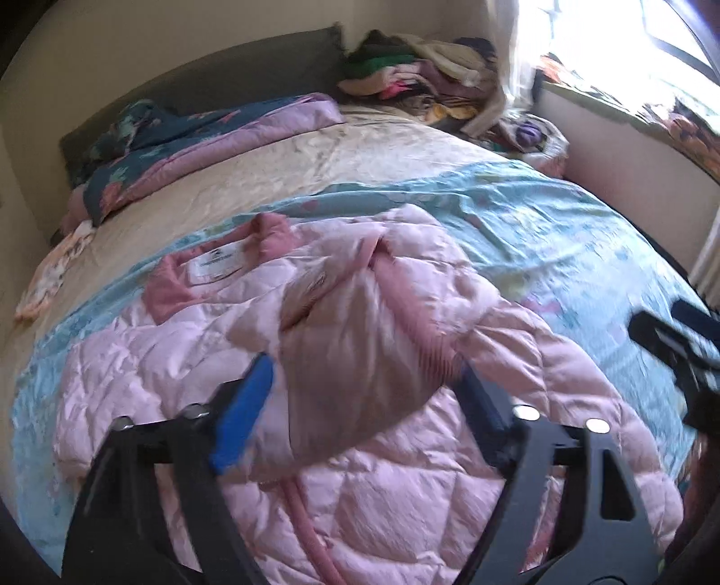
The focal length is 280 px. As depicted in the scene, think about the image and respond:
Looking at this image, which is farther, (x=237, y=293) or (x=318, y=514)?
(x=237, y=293)

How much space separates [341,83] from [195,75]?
0.99 metres

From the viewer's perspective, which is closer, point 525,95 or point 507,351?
point 507,351

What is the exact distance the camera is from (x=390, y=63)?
1.20 meters

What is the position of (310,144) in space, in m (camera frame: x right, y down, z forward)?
(-0.165, -0.473, 0.831)

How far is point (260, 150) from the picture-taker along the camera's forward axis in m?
0.89

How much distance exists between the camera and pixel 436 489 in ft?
0.46

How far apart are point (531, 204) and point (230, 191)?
69.2 cm

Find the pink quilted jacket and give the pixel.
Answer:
[341,325]

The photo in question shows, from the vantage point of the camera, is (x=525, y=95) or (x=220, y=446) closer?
(x=220, y=446)

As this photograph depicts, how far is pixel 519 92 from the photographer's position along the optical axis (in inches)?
46.28

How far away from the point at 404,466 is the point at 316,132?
1.08 meters

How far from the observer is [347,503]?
5.50 inches

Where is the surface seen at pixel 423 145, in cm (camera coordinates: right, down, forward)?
(18.2, -40.0, 70.2)

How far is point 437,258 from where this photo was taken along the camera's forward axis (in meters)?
0.27

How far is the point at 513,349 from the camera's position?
202 mm

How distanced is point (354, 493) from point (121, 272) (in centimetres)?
62.6

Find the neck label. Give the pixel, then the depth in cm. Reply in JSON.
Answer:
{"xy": [218, 265], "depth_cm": 35.6}

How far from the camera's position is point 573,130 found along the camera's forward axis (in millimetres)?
1084
